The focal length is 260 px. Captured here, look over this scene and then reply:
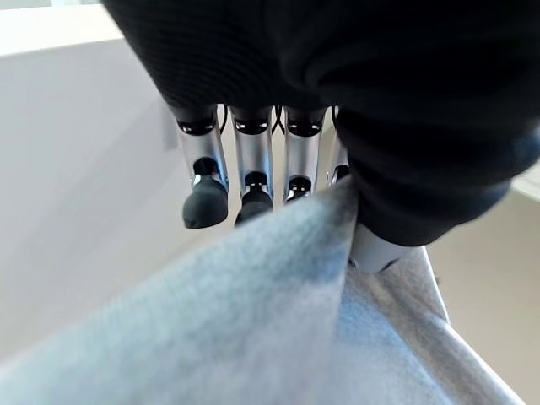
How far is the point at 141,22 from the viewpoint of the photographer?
2.37 inches

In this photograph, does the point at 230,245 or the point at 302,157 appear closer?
the point at 230,245

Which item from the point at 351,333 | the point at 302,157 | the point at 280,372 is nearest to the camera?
the point at 280,372

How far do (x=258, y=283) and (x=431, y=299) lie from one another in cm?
8.8

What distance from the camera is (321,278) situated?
9.4 cm

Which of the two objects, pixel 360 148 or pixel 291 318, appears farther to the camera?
pixel 291 318

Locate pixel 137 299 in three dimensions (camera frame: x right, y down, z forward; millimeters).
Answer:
(-47, 28, 90)

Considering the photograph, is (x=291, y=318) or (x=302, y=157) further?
(x=302, y=157)

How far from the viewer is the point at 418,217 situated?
73mm

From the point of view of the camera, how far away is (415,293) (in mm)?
125

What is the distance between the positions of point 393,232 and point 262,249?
4.4 centimetres

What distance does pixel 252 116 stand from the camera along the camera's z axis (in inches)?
5.47

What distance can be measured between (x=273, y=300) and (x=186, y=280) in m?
0.030

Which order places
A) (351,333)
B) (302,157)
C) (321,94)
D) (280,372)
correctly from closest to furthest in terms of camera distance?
(321,94) < (280,372) < (351,333) < (302,157)

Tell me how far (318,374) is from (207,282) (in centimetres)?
5.1

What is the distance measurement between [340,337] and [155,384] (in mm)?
69

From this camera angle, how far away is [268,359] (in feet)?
0.263

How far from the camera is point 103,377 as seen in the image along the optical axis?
74mm

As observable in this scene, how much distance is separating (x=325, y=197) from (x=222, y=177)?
67 mm

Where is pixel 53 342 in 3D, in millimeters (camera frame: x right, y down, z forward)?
(-73, 41, 86)

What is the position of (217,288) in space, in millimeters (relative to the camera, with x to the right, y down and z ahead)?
(-19, 23, 85)

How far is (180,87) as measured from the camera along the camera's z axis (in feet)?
0.259

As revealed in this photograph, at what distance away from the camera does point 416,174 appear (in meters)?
0.061
